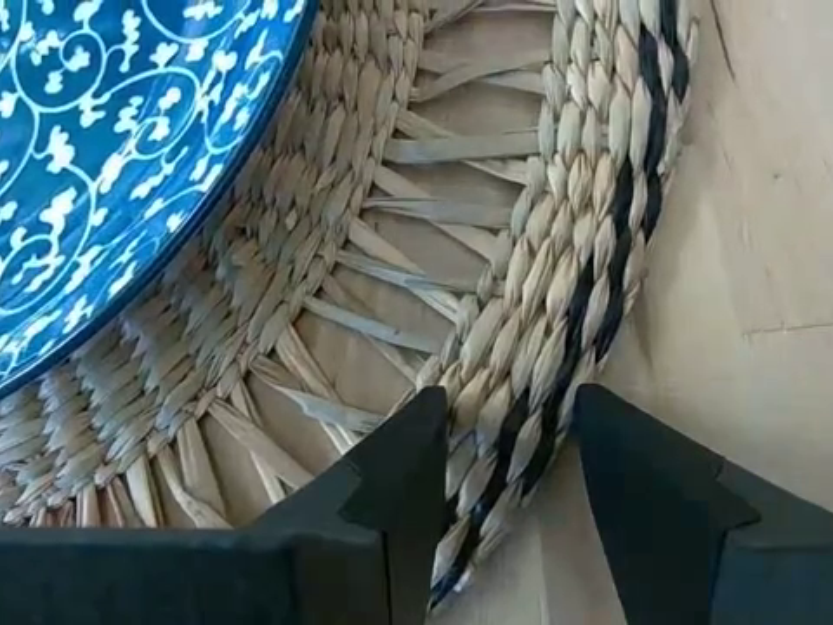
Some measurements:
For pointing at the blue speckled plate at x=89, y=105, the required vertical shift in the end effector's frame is up.
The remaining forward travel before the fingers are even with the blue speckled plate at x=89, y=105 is 5 centimeters.
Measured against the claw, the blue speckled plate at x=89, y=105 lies left.
